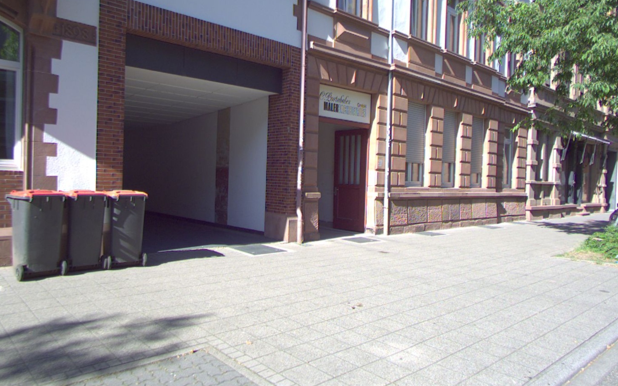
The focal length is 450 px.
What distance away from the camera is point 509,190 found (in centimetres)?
1701

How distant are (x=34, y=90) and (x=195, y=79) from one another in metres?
3.16

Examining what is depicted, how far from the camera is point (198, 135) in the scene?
12.2m

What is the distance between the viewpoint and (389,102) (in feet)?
38.5

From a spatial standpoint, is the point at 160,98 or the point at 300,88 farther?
the point at 160,98

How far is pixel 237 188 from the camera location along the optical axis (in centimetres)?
1094

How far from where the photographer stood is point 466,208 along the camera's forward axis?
47.8 feet

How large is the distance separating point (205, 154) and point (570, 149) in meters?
18.8

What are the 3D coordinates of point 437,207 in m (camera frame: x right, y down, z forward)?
(3.61, 0.39, 13.37)

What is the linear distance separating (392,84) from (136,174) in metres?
8.95

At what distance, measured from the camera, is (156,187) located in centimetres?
1398

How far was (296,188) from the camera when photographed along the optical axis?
958cm

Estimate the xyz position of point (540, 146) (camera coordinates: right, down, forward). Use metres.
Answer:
(9.51, -1.87, 19.77)

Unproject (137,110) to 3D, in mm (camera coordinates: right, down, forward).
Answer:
(-4501, -2086, 11442)

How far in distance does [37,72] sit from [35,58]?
0.58 feet

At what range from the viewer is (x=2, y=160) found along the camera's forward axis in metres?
5.90

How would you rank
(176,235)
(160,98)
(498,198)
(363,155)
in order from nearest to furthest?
(176,235)
(160,98)
(363,155)
(498,198)

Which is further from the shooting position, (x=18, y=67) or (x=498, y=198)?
(x=498, y=198)

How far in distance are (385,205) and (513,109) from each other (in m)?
8.35

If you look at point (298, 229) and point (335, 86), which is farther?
point (335, 86)

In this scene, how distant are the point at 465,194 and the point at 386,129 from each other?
4408 mm

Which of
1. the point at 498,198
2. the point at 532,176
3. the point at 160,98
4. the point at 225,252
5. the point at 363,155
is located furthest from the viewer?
the point at 532,176

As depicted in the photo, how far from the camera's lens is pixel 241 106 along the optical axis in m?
10.8
